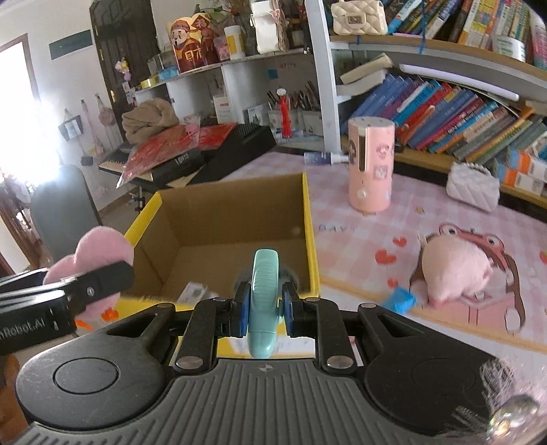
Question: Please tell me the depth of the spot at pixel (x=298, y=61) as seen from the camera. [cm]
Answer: I'd estimate 81.3 centimetres.

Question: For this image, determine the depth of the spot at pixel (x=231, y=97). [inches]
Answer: The camera is 33.0 inches from the spot at pixel (x=231, y=97).

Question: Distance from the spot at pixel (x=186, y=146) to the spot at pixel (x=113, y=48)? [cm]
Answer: Close to 178.3 centimetres.

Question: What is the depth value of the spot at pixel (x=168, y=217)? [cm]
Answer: 41.2 centimetres or so.

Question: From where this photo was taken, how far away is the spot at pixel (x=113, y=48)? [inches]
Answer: I'd estimate 58.8 inches.

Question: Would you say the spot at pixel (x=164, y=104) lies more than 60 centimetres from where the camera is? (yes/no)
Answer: yes

